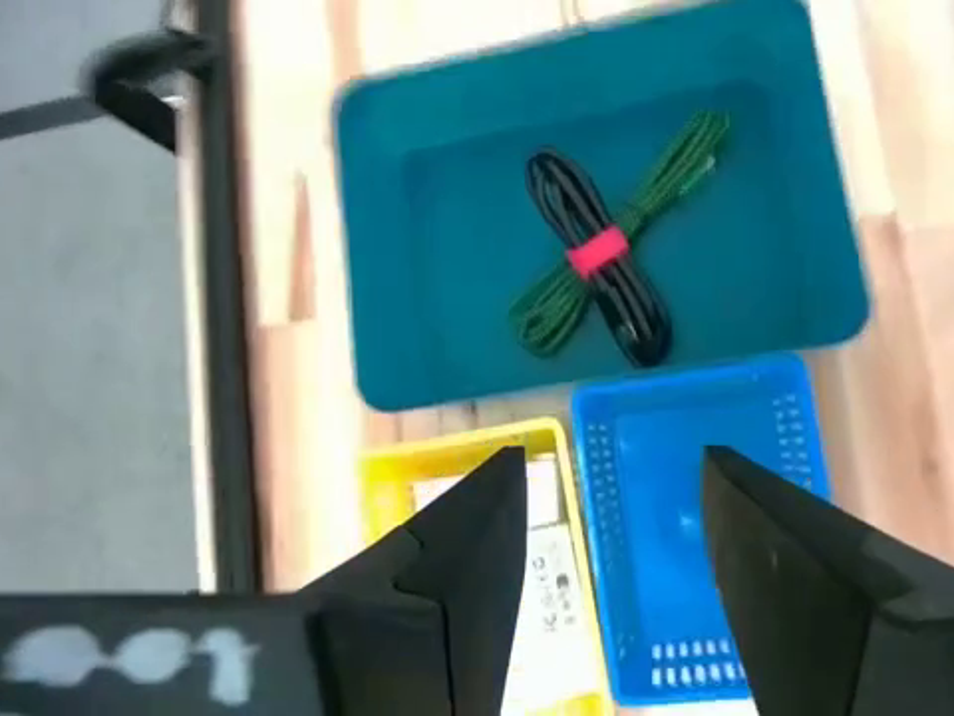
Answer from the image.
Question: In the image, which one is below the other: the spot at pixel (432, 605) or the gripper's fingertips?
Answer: The spot at pixel (432, 605).

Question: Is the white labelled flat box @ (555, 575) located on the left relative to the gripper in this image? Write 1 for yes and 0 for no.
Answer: 1

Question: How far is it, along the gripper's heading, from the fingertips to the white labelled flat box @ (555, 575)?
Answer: Approximately 17.5 cm.

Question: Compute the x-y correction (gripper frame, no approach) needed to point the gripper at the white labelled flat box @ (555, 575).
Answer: Left 1.4 cm, down 15.8 cm.

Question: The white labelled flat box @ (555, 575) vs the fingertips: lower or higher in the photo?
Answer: Lower.

